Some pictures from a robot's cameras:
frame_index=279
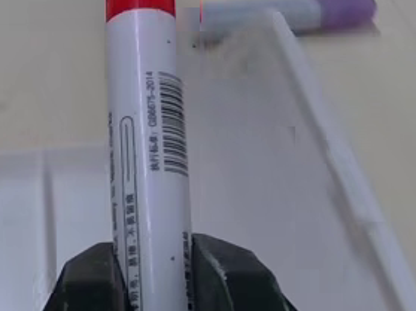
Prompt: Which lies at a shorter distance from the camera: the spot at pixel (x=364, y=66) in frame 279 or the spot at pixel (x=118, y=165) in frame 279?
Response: The spot at pixel (x=118, y=165) in frame 279 is closer to the camera.

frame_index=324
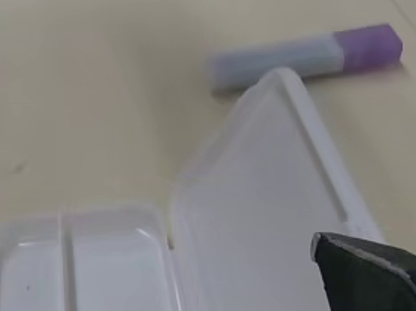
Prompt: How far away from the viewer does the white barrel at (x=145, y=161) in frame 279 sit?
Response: It's 99 millimeters away.

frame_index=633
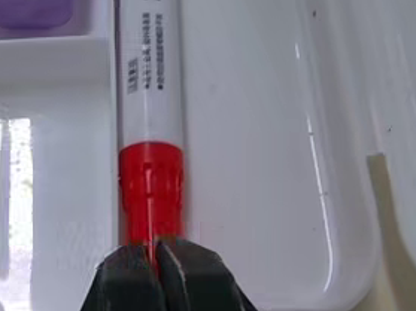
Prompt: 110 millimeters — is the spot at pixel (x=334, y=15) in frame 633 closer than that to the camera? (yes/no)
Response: no

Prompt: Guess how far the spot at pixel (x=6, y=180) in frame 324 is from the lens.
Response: Depth: 307 millimeters.

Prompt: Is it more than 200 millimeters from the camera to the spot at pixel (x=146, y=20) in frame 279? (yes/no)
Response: no

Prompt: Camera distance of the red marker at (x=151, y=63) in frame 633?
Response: About 130 millimeters.

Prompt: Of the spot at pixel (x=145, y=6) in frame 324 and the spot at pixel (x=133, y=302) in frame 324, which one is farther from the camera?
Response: The spot at pixel (x=145, y=6) in frame 324 is the more distant one.

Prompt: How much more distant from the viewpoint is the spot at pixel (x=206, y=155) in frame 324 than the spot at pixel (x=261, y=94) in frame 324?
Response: By about 42 millimeters.

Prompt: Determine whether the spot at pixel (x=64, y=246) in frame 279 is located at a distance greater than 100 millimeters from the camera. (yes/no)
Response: yes

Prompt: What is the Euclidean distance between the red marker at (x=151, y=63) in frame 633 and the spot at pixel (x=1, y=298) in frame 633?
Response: Somewhere around 60 millimeters.

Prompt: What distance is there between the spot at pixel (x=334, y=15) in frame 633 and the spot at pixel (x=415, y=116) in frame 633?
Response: 33 millimeters or so.

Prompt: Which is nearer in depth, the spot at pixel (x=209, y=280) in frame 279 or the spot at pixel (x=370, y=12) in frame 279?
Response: The closer one is the spot at pixel (x=209, y=280) in frame 279.

